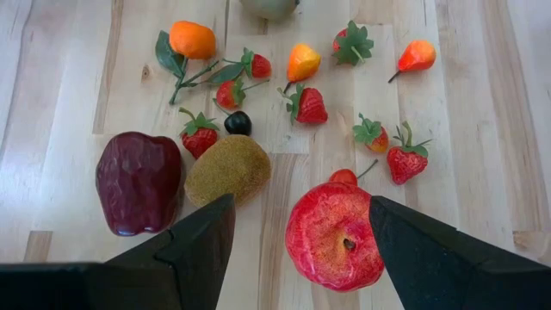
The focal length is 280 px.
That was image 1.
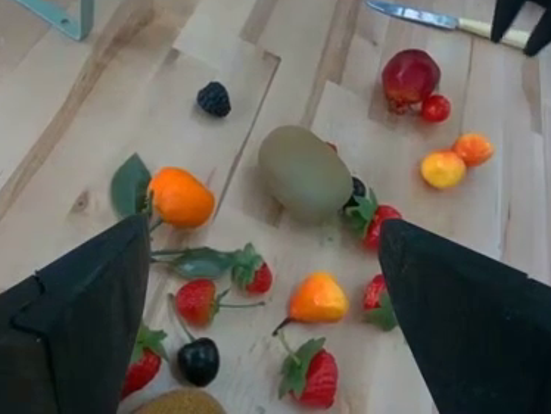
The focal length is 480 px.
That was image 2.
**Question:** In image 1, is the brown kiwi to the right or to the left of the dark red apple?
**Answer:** Right

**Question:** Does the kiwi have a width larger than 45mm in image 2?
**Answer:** Yes

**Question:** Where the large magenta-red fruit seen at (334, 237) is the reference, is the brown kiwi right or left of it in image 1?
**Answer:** Left

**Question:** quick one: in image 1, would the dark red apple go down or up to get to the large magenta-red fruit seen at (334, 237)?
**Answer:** Down

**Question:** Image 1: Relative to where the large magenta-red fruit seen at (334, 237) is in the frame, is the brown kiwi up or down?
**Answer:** Up

